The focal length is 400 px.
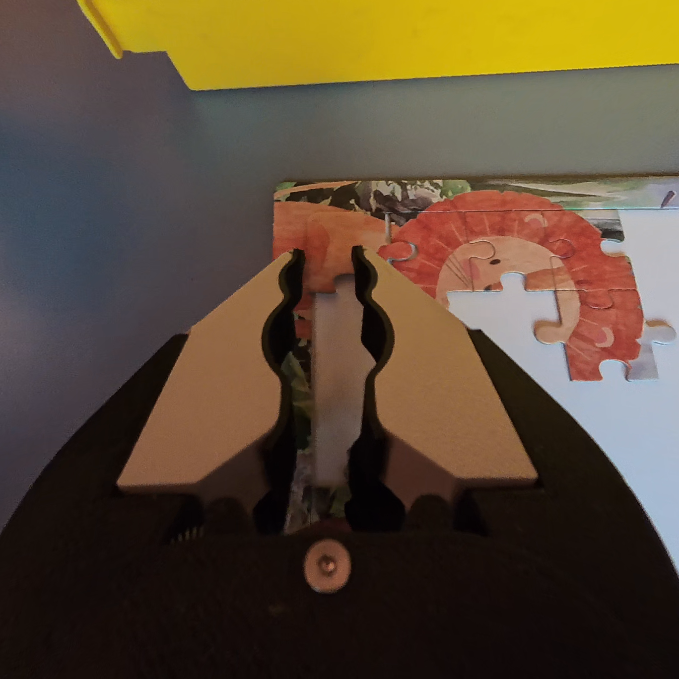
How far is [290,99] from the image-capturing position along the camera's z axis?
0.546ft

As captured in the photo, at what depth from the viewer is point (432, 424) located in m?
0.076

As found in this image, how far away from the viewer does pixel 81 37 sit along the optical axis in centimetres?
17.0

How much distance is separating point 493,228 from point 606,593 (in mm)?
131

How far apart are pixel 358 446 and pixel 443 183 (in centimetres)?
11.0

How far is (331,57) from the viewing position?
148 mm

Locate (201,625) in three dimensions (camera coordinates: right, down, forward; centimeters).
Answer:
(-1.6, 3.2, 5.0)

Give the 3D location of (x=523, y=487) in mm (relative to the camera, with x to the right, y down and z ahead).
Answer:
(29, 23, 67)

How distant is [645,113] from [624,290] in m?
0.085

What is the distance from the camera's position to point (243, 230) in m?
0.158

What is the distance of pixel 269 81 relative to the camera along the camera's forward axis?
0.160 metres

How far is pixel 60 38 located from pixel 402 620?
254 millimetres

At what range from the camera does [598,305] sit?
153 mm

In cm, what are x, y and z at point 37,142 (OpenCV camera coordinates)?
(-13.2, -8.7, 16.3)

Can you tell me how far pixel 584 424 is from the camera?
5.80 inches

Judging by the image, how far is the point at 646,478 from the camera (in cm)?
14.5
